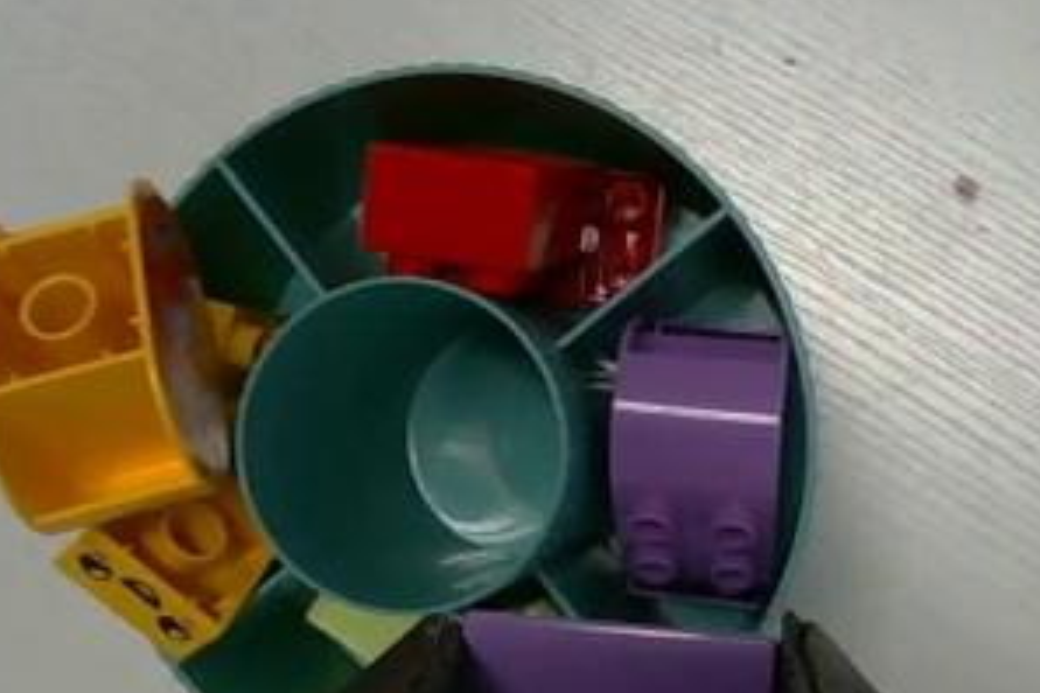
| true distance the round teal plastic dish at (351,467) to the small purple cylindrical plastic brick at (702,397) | 8.4 cm |
